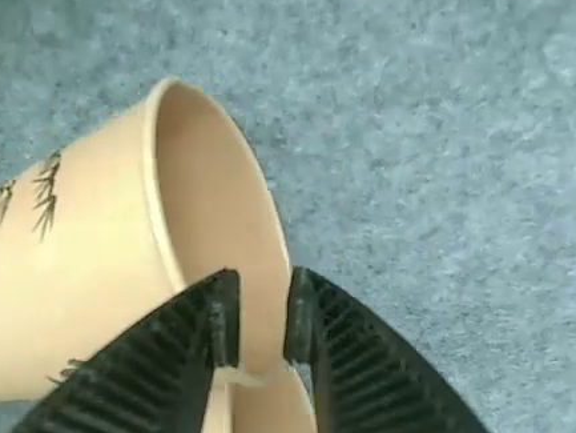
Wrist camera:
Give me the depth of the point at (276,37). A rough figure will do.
6 in

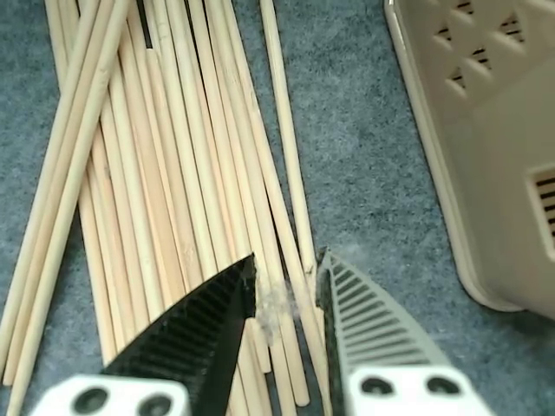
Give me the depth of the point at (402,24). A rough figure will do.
6 in

